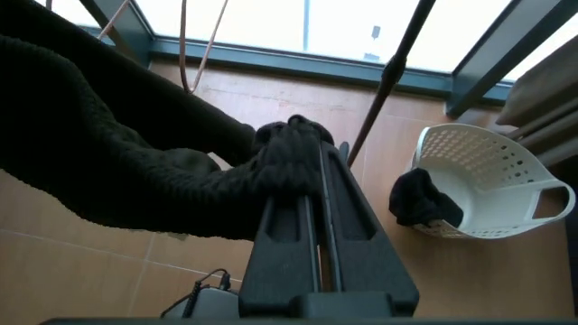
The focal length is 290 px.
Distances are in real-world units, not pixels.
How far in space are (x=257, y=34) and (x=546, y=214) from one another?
1.49m

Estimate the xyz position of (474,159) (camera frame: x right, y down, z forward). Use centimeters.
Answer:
(73.5, -2.0, 113.5)

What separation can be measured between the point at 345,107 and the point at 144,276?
44.44 inches

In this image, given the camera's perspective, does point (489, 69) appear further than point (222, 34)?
No

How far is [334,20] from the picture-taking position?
1236 mm

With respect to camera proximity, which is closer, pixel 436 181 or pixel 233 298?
pixel 233 298

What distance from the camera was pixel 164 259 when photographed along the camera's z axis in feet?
3.87

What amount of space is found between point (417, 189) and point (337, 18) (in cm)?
78.6

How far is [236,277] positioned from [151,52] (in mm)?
1165

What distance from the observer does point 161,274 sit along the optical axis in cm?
116.2

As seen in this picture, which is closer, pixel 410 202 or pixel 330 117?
pixel 410 202

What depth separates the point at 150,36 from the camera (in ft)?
4.75

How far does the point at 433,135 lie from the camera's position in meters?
1.03

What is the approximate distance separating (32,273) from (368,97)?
1.63 metres

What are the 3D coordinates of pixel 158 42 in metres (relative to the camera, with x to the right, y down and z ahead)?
(-0.653, -0.618, 1.468)

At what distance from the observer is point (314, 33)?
1.33 metres

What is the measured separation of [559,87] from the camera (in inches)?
38.37

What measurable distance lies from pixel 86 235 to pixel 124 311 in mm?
359

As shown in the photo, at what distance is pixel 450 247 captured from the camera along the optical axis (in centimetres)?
118.0

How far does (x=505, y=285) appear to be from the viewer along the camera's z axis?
3.708 feet

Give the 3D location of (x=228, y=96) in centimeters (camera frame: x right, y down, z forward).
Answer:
(-28.7, -33.2, 141.5)
